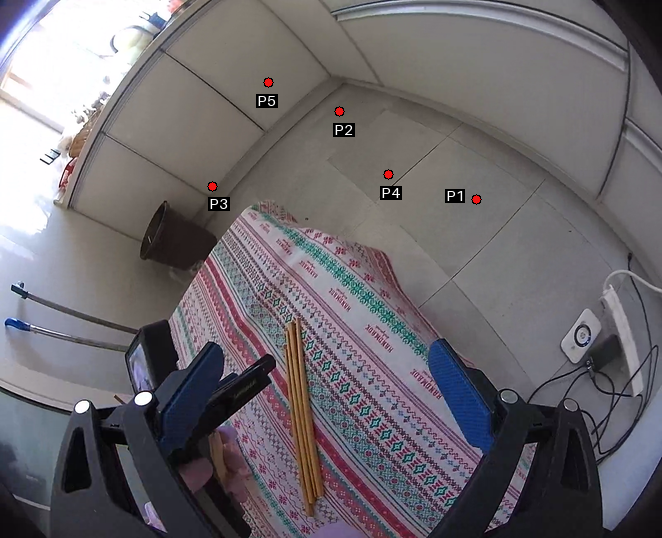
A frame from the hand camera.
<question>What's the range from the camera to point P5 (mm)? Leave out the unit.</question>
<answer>819</answer>
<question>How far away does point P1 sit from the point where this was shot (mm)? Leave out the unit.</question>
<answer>495</answer>
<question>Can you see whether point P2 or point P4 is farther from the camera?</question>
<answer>point P2</answer>
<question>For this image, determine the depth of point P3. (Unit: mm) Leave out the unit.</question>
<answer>1059</answer>
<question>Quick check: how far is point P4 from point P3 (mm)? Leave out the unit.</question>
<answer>823</answer>
